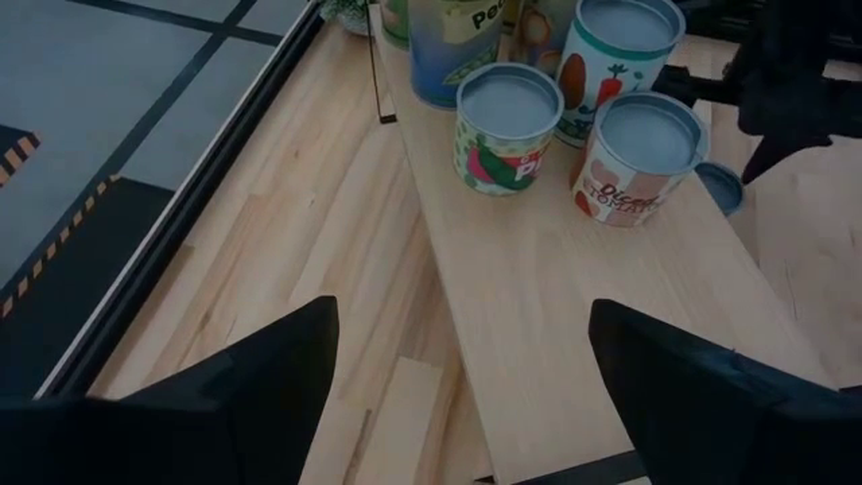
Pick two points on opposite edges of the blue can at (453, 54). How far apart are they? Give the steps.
Actual size ~ 6.0 cm
Opposite edges: (411, 54), (496, 54)
Apparent size = 496 - 411 = 85 px
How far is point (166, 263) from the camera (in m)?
0.436
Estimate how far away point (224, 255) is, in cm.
44.4
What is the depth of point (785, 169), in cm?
49.5
